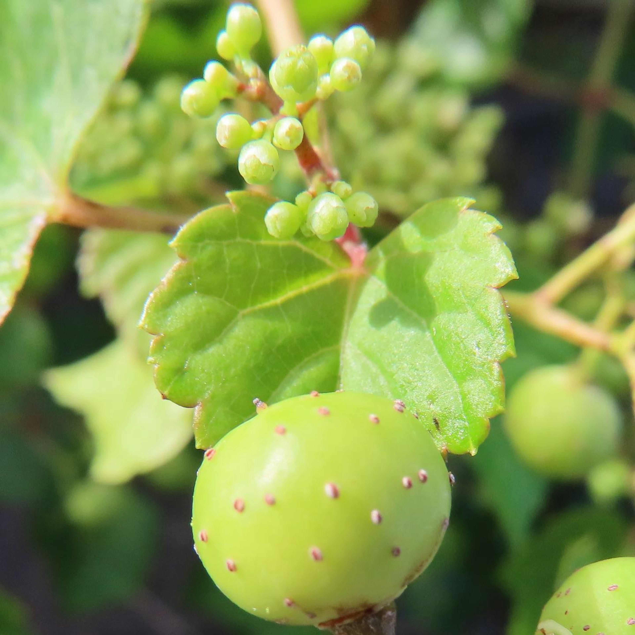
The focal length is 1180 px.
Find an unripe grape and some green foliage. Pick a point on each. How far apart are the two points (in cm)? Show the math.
Unripe grape: at (321, 507), depth ≈ 4.1 cm
Green foliage: at (340, 325), depth ≈ 5.4 cm
Offset across the image ≈ 0.6 cm
Depth offset = 5.4 − 4.1 = 1.3 cm
Straight-line distance = √(offset across the image² + depth offset²) = √(0.6² + 1.3²) = 1.4 cm
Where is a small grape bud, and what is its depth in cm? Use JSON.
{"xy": [294, 74], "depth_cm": 4.8}
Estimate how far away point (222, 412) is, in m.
0.050
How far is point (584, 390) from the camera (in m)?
0.069
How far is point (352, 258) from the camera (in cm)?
5.5
